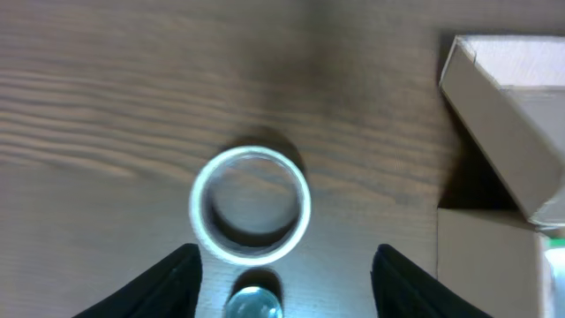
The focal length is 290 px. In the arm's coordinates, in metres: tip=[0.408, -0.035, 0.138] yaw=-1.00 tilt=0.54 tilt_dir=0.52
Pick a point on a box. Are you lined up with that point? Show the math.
Box: pixel (503, 75)
Spot straight below the gripper: (277, 214)
Error right in the picture ≈ 0.181 m
Error up in the picture ≈ 0.115 m
Picture right, in the arm's axes = (cos(yaw), sin(yaw)) = (cos(-1.00), sin(-1.00)) = (0.540, -0.841)
Picture up, in the arm's axes = (-sin(yaw), cos(yaw)) = (0.841, 0.540)
Move = error right * picture right + error up * picture up = 0.181 * (0.540, -0.841) + 0.115 * (0.841, 0.540) = (0.194, -0.090) m
Goal = tip + move = (0.408, -0.035) + (0.194, -0.090) = (0.602, -0.125) m
Length of the move = sqrt(0.194^2 + (-0.090)^2) = 0.214 m
Lined up (within 0.02 m)? 0.214 >= 0.02, so no
